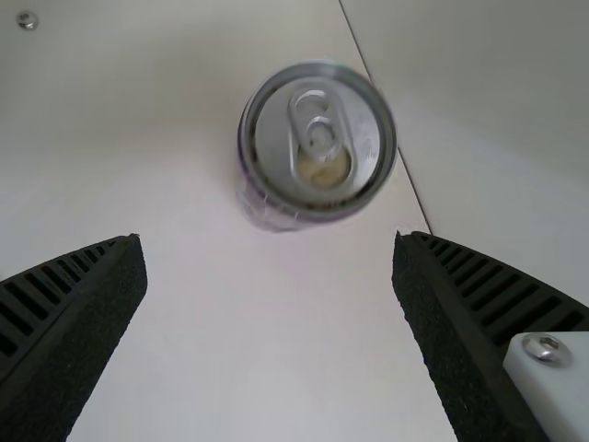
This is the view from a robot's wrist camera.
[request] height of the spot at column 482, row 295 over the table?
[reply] It's 18.3 centimeters up.
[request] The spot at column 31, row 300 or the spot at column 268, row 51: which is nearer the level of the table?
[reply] It's the spot at column 268, row 51.
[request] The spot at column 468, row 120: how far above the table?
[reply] Its height is 2.5 centimeters.
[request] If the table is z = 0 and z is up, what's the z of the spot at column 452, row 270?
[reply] Its height is 17.1 centimeters.
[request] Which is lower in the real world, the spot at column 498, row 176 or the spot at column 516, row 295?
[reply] The spot at column 498, row 176 is lower.
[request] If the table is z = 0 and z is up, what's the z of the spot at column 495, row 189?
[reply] Its height is 2.2 centimeters.
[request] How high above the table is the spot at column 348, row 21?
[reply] Its height is 0.0 centimeters.
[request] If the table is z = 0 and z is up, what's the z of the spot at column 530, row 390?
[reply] Its height is 20.4 centimeters.
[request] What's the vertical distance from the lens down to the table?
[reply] The camera is at 25.6 centimeters.
